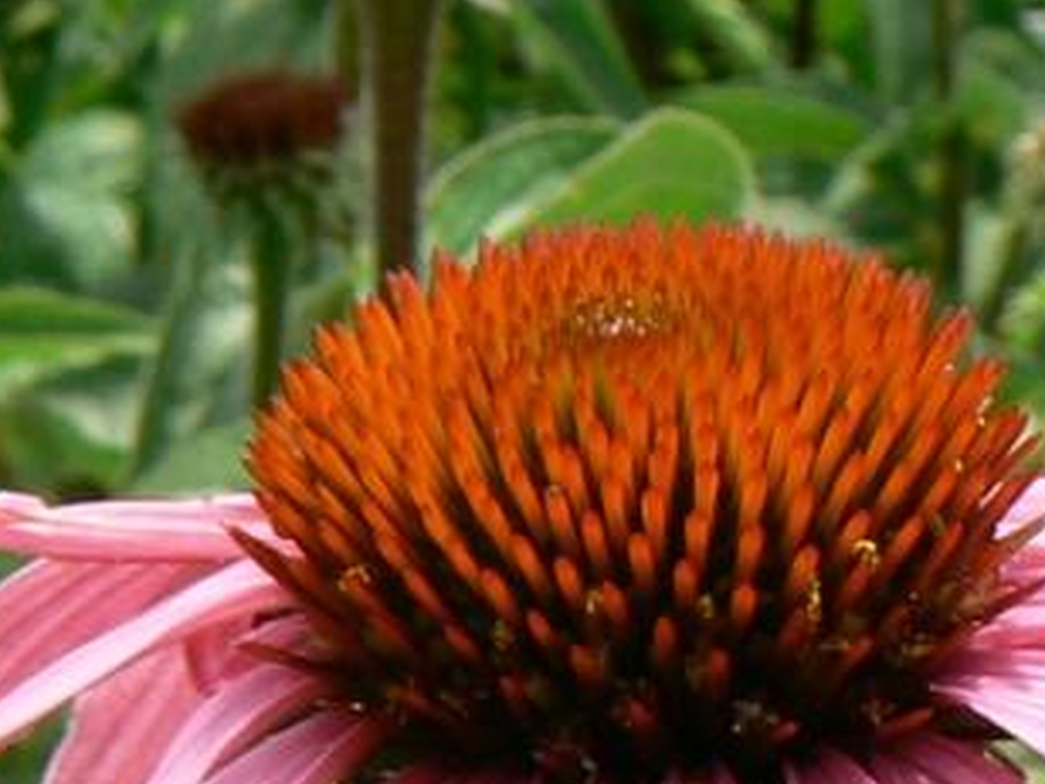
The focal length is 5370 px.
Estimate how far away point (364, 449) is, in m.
0.268
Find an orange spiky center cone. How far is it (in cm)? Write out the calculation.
Pixel: (639, 504)
Endpoints: (266, 510), (1019, 490)
Span in pixels = √((1019 − 266)² + (510 − 490)²) = 753 px
Real span ≈ 3.7 cm
Distance = focal length × real span / span in pixels = 5370 × 3.7 / 753 = 26.4 cm
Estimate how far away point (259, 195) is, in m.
0.427
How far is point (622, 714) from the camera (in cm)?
25.6
